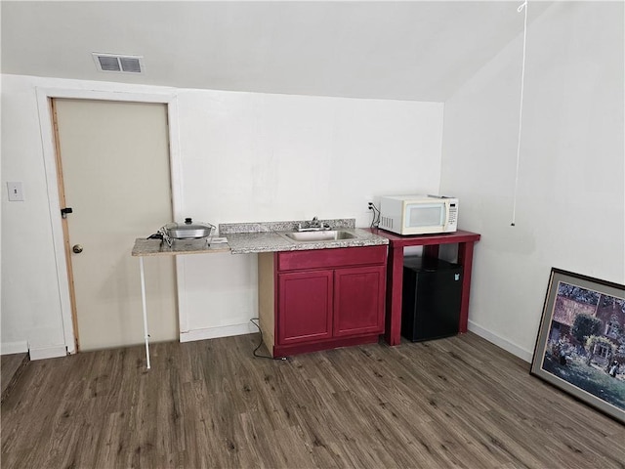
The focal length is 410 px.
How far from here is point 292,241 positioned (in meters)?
2.99

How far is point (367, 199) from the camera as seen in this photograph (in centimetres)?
369

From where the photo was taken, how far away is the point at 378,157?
3.66 m

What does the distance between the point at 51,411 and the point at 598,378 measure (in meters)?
3.26

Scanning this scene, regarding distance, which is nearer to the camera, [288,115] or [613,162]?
[613,162]

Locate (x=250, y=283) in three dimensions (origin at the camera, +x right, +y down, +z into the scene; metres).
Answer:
(-0.52, 0.41, 3.46)

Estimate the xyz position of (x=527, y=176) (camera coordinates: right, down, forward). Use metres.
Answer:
(1.55, -0.42, 2.97)

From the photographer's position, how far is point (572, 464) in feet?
6.66

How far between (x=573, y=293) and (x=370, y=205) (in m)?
1.68

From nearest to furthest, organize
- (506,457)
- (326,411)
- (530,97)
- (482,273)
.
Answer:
(506,457)
(326,411)
(530,97)
(482,273)

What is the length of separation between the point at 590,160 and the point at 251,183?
7.70 ft

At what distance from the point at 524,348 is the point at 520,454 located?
1121 mm

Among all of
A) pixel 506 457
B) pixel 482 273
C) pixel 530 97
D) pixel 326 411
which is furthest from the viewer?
pixel 482 273

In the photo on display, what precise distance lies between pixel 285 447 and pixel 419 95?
2.94 m

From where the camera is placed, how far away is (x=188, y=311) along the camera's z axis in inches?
130

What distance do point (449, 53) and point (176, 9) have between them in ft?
6.30

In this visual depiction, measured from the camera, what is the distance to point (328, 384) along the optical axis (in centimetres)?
274

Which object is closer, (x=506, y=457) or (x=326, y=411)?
(x=506, y=457)

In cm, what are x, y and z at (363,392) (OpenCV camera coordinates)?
(33, 102, 265)

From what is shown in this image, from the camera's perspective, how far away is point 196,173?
10.4ft

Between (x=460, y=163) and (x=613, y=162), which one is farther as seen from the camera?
(x=460, y=163)

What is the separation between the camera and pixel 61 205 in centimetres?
292

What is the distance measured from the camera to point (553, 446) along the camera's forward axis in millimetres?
2158
